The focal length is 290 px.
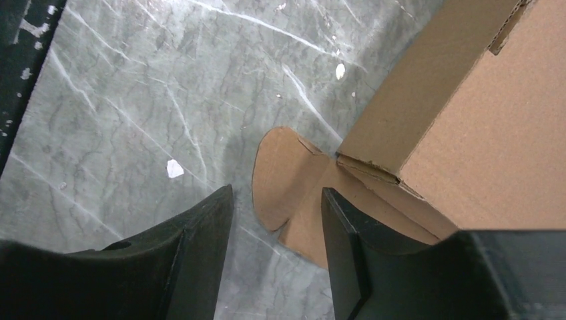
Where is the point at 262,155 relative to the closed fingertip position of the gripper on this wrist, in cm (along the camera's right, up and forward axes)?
(-0.9, 2.0, 1.4)

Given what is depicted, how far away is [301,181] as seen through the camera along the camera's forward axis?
168 mm

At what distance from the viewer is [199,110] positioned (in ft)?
0.50

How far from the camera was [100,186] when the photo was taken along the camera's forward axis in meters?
0.15

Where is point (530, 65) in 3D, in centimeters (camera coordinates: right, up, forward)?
(9.5, 3.6, 11.2)

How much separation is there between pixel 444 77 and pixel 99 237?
18.6 cm

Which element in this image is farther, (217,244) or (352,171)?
(352,171)

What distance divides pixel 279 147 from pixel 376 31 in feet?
0.28

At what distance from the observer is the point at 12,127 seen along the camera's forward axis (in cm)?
13.6

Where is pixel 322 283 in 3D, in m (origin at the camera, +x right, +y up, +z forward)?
(0.022, -0.081, 0.188)

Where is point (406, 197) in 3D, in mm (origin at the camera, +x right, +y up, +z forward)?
(52, -17, 127)

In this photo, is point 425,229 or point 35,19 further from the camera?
point 425,229

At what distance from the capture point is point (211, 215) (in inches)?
4.14

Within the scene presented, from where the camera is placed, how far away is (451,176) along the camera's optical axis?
0.376 ft

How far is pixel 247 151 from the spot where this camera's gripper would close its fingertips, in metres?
0.03

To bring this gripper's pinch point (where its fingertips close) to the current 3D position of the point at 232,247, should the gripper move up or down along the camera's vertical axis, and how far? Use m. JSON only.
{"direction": "down", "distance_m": 0.033}

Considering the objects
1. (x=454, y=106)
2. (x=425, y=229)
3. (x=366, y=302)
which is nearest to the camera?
(x=366, y=302)

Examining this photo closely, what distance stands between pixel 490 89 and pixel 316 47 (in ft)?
0.28

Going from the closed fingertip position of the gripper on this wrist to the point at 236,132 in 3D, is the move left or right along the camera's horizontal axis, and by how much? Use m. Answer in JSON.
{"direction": "left", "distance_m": 0.023}

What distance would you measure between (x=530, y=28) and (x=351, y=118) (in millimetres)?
87

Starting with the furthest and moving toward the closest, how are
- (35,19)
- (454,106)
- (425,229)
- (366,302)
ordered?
(425,229) > (35,19) > (454,106) > (366,302)

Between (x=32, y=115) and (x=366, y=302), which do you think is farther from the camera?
(x=32, y=115)

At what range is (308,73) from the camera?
0.528ft

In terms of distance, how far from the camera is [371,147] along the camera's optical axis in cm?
13.7

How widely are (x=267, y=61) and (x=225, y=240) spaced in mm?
94

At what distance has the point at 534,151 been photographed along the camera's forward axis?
12.1 centimetres

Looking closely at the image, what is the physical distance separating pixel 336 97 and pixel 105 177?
131 mm
